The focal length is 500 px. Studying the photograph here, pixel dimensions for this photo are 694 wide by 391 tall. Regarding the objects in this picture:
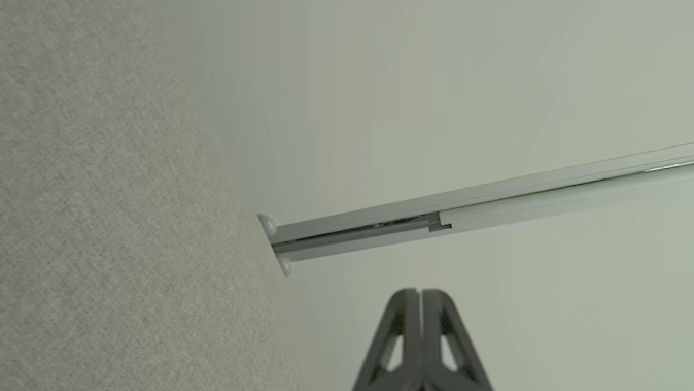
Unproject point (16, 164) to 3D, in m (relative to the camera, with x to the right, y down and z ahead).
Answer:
(-0.122, -0.011, 0.212)

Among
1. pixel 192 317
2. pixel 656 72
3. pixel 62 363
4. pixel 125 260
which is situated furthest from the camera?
pixel 656 72

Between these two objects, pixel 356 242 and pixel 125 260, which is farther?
pixel 356 242

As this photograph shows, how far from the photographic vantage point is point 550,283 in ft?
2.575

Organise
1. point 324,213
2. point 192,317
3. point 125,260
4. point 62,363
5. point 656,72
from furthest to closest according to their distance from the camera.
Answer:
point 324,213, point 656,72, point 192,317, point 125,260, point 62,363

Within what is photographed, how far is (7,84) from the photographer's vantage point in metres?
0.220

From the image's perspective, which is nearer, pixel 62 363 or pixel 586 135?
pixel 62 363

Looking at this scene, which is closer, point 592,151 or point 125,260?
point 125,260

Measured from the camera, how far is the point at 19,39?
23.3cm

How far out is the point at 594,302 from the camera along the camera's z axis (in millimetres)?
787

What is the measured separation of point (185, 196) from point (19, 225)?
0.414 ft

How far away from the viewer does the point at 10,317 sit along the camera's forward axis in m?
0.188

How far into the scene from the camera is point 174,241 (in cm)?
29.6

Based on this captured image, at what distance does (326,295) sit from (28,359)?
2.216ft

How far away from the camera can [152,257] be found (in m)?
0.274

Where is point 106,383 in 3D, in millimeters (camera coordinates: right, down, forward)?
(-99, 78, 218)

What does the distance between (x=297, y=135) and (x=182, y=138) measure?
403 millimetres

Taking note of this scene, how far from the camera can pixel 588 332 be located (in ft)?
2.665

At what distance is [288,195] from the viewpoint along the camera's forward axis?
2.577 ft

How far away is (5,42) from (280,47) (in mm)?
493

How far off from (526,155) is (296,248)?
387mm

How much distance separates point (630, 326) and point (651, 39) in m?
0.475

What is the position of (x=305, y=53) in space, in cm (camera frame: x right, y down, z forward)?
(-4.7, -18.1, 69.8)
